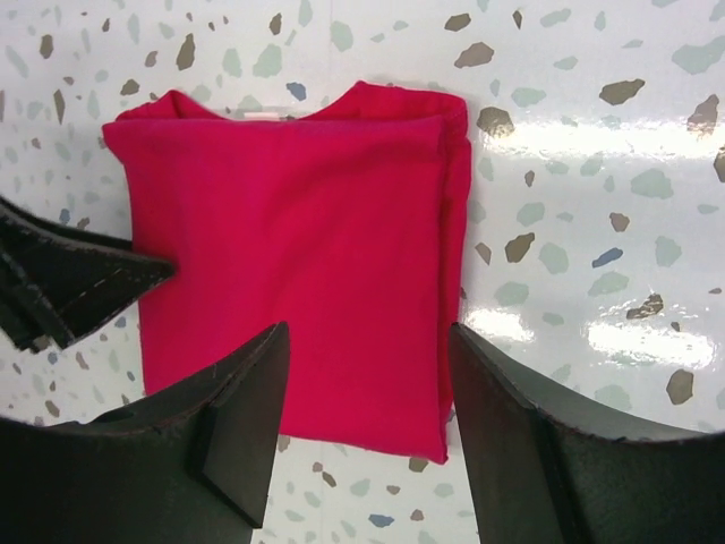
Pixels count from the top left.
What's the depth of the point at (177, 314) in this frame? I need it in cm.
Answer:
32.7cm.
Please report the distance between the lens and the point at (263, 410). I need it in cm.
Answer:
11.1cm.
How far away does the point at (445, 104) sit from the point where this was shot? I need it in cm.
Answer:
24.5cm.
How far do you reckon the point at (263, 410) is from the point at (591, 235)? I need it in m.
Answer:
0.202m.
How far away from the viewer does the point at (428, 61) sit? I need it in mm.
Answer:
251mm.
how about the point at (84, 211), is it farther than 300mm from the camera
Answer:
Yes.
